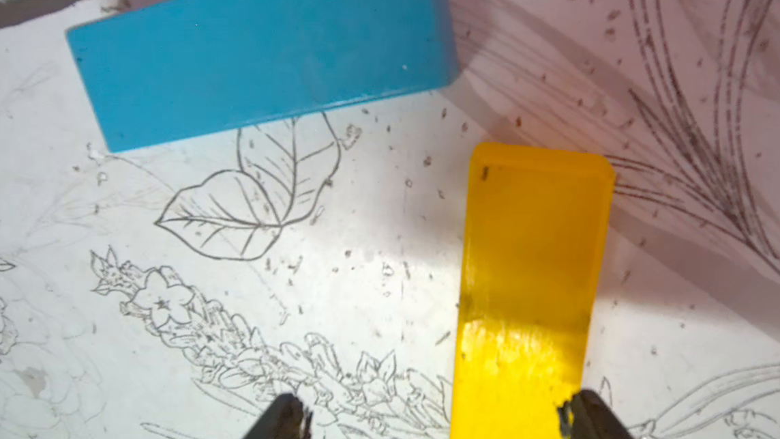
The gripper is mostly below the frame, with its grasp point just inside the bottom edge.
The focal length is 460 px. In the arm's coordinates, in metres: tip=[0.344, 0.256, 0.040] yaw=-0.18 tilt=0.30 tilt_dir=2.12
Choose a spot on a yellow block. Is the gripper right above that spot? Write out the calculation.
Yellow block: pixel (529, 325)
Where the gripper would land: (451, 374)
Gap right in the picture ~ 0.018 m
Gap up in the picture ~ 0.014 m
Picture right, in the arm's axes = (cos(yaw), sin(yaw)) = (cos(-0.18), sin(-0.18)) = (0.984, -0.179)
Picture up, in the arm's axes = (-sin(yaw), cos(yaw)) = (0.179, 0.984)
Move = gap right * picture right + gap up * picture up = 0.018 * (0.984, -0.179) + 0.014 * (0.179, 0.984) = (0.020, 0.011) m
New position = tip + move = (0.344, 0.256) + (0.020, 0.011) = (0.364, 0.267) m
Length of the move = sqrt(0.020**2 + 0.011**2) = 0.023 m
Lined up (within 0.02 m)? 0.023 >= 0.02, so no
